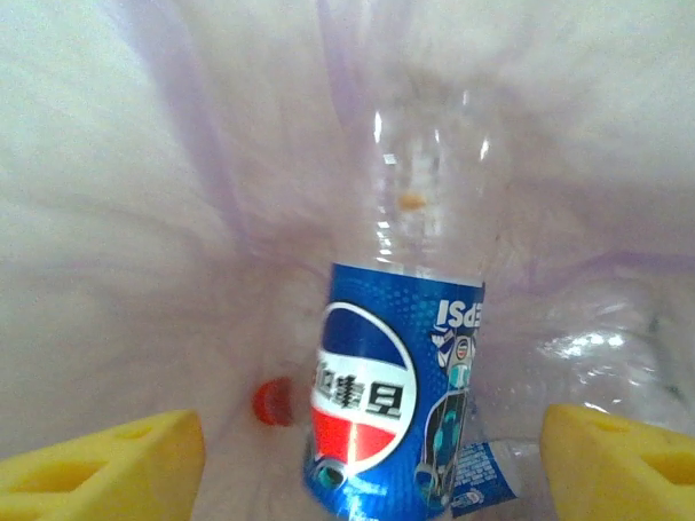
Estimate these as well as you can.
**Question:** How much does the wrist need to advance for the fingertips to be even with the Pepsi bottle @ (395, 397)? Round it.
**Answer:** roughly 3 cm

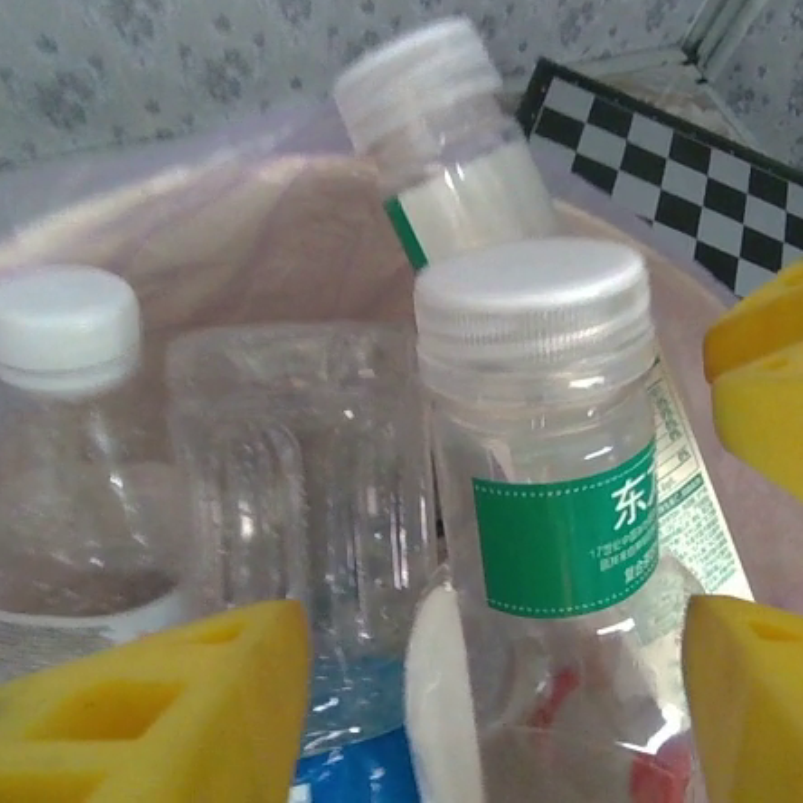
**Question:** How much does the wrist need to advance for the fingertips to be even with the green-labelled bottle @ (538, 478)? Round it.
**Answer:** roughly 3 cm

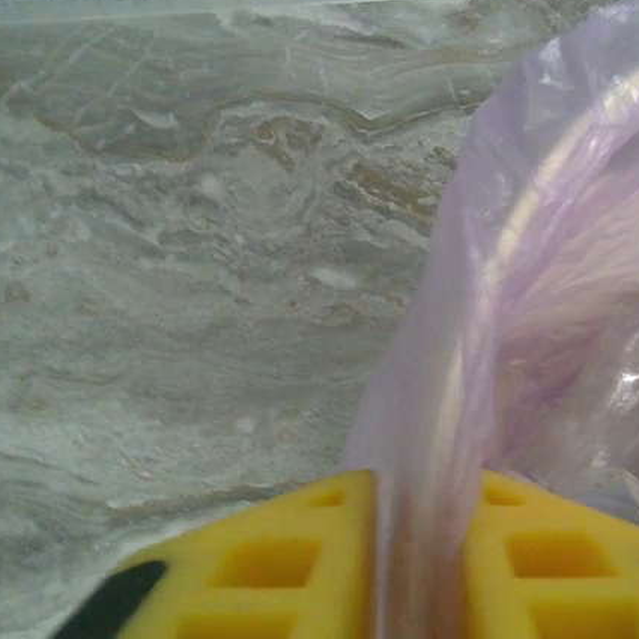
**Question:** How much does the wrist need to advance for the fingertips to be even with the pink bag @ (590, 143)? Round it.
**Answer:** roughly 4 cm

